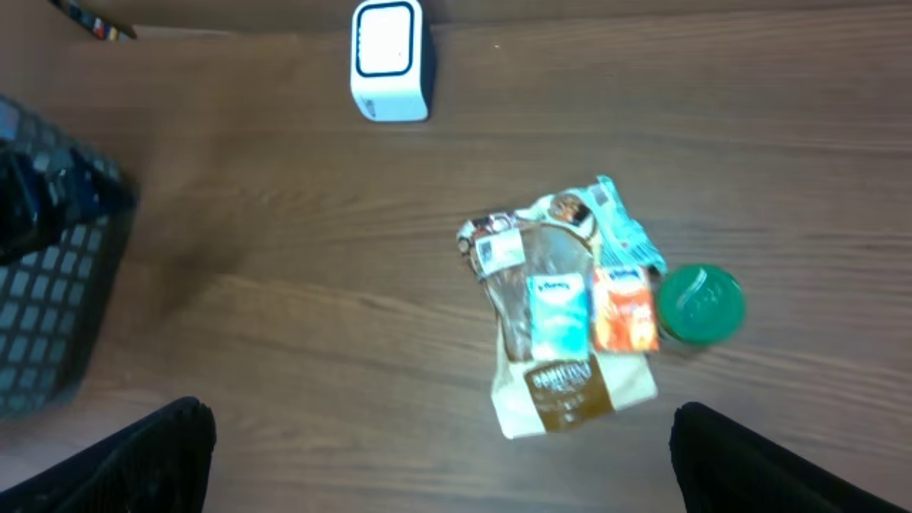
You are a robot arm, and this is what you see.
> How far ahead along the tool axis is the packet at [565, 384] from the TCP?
10.6 inches
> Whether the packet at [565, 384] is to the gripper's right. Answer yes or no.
yes
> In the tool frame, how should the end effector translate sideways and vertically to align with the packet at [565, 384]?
right: 4.0 inches, then down: 8.5 inches
